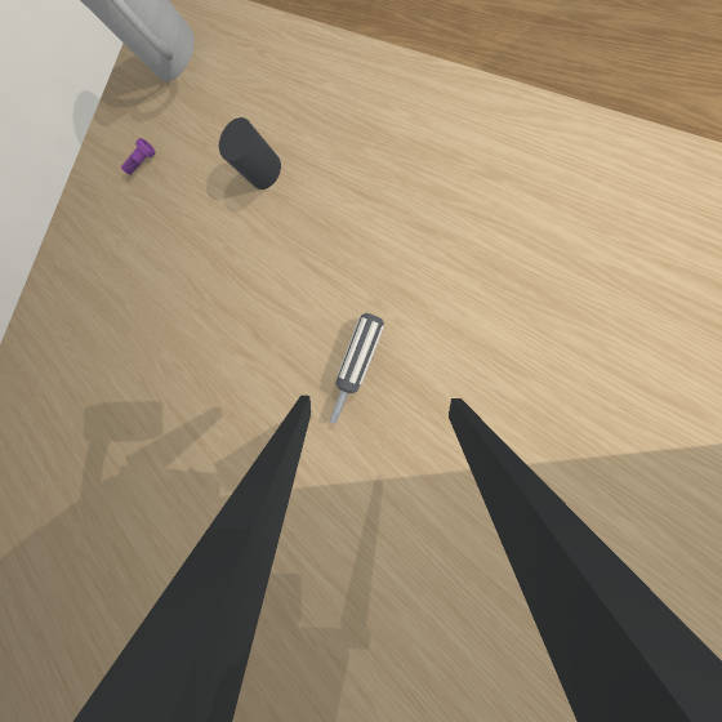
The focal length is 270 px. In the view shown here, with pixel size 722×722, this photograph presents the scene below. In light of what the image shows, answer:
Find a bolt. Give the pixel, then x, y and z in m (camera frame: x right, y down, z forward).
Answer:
[138, 156], at (-0.281, -0.258, 0.338)

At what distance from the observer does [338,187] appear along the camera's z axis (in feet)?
0.836

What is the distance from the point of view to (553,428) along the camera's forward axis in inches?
7.49

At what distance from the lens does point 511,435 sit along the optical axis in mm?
199

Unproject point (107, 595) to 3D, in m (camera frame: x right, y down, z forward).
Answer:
(-0.326, 0.301, 0.345)

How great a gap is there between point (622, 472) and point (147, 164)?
586 mm

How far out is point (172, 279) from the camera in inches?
12.86

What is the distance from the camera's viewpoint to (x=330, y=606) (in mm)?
242

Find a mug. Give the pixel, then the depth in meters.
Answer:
(161,26), 0.298 meters

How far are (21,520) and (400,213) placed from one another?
27.89 inches

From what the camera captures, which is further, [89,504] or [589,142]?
[89,504]

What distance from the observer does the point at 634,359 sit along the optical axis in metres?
0.177

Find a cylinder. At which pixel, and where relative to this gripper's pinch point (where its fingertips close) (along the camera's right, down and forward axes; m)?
(249, 154), offset (-0.111, -0.209, 0.121)

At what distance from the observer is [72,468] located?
0.381 m

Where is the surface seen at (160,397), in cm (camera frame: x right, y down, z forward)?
(-24.4, 4.5, 32.6)

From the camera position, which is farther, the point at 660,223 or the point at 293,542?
the point at 293,542

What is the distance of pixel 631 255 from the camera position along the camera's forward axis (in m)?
0.179

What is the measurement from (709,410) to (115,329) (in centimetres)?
58.2

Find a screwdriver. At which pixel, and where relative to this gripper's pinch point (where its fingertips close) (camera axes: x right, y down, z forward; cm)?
(357,359), offset (-1.2, -2.2, 9.6)

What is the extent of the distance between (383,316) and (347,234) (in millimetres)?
87

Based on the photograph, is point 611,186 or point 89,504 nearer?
point 611,186
